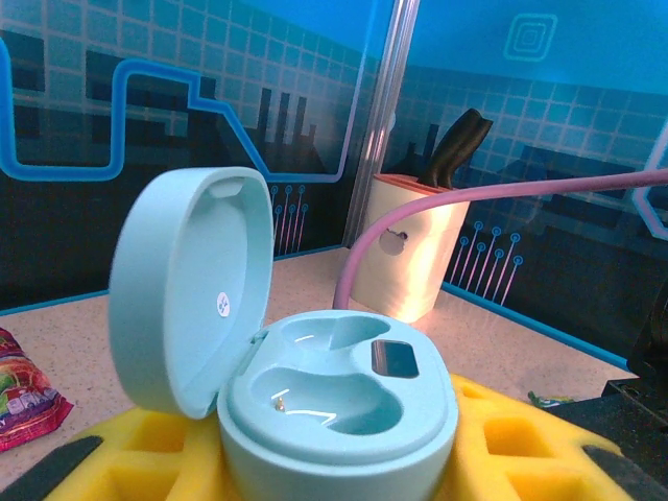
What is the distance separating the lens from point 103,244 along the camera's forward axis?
0.55 metres

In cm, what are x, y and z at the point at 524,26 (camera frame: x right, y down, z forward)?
(33.6, -39.3, 70.8)

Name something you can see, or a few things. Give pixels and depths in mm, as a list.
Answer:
- charging case (334, 412): 69 mm

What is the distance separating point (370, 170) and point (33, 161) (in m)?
0.63

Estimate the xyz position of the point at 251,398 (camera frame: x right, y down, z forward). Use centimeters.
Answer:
(-1.3, 2.3, 6.2)

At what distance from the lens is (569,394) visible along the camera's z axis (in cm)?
52.1

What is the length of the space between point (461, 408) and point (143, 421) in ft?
0.18

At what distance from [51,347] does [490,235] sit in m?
0.72

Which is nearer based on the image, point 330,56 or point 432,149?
point 330,56

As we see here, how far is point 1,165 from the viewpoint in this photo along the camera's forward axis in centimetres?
43.2

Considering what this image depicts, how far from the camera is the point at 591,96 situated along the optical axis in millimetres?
662

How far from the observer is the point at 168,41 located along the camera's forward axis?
1.703 feet

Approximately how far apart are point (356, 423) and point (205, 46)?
60.9 centimetres

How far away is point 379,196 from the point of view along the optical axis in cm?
60.5

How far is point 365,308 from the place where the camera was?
0.64 meters

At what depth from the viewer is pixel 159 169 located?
22.39 inches

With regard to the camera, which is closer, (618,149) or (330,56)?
(618,149)

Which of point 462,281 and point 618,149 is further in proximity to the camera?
point 462,281
